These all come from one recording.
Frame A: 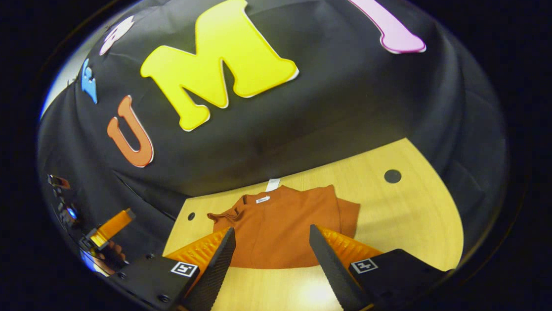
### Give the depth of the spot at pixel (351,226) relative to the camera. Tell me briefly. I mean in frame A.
I'd say 325 millimeters.

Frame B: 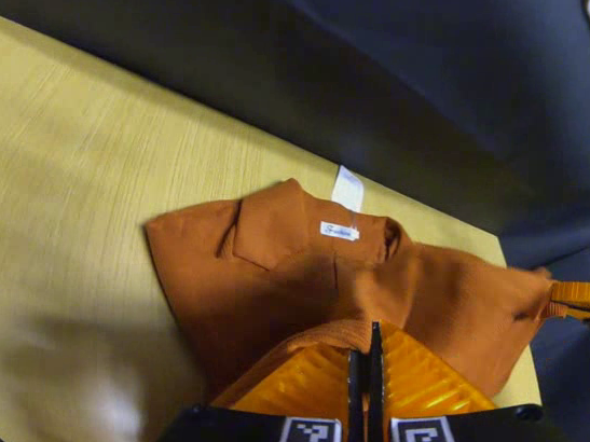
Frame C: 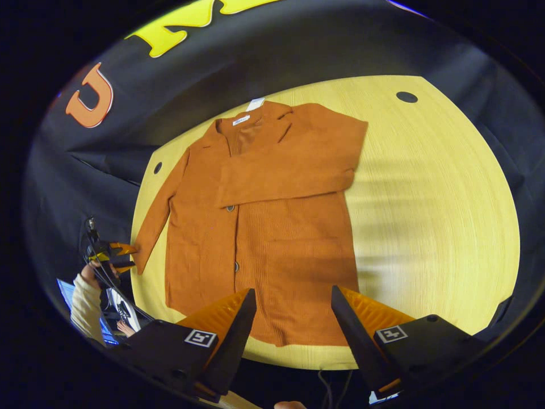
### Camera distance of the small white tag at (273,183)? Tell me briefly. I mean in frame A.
Estimated at 610 millimeters.

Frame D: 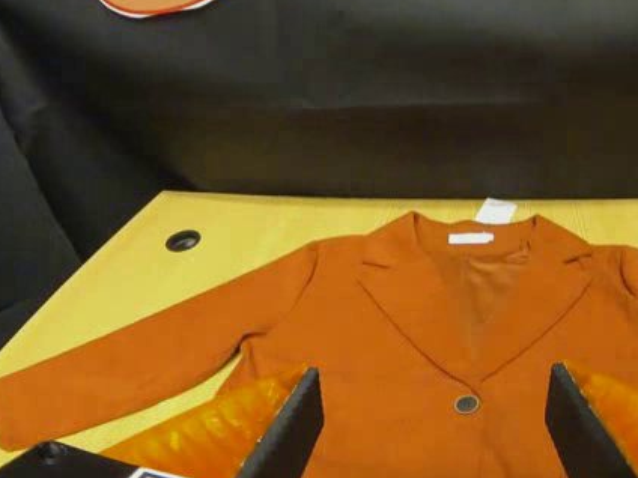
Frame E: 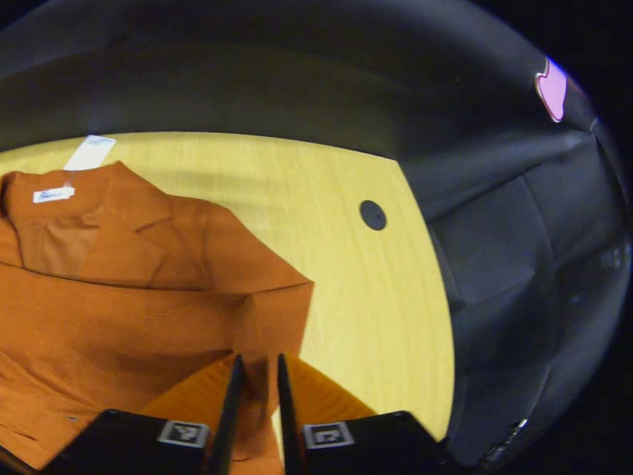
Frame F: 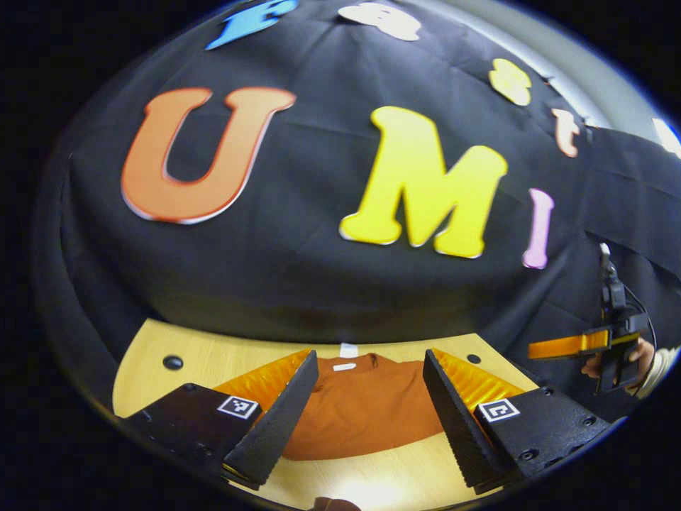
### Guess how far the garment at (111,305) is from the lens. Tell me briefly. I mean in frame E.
Around 159 millimeters.

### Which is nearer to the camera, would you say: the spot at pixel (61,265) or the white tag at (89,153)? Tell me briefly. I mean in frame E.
Closer: the spot at pixel (61,265)

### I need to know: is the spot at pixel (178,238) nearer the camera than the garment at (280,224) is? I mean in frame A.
No

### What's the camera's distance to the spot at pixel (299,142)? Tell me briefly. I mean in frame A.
Roughly 481 millimeters.

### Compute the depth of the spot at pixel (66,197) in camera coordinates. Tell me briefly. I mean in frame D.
Around 806 millimeters.

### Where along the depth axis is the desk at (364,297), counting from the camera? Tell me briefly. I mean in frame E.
Close to 297 millimeters.

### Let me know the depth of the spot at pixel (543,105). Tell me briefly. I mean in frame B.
Close to 283 millimeters.

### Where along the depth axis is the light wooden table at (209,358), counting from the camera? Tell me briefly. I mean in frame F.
Roughly 356 millimeters.

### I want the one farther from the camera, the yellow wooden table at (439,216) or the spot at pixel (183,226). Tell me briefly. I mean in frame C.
The spot at pixel (183,226).

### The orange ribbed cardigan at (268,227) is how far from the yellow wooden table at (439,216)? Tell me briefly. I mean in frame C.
I get 289 millimeters.

